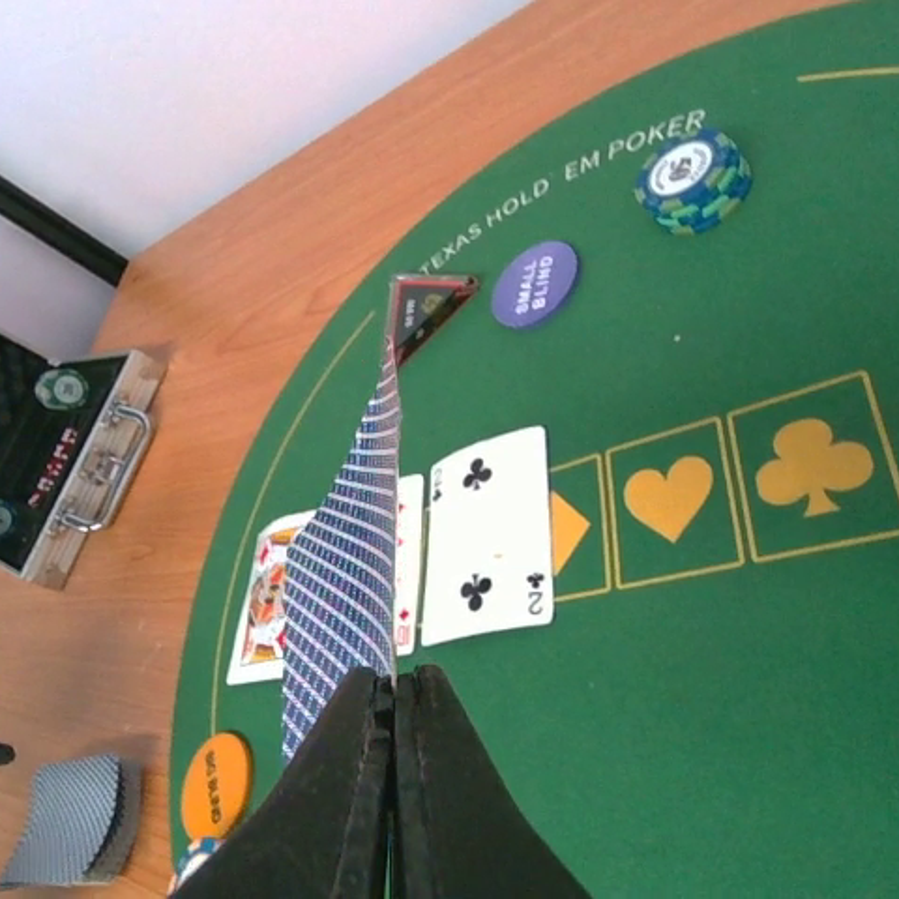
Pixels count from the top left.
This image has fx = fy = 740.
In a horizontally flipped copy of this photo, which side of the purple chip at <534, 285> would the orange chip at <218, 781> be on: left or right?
right
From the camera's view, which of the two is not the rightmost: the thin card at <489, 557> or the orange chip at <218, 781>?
the orange chip
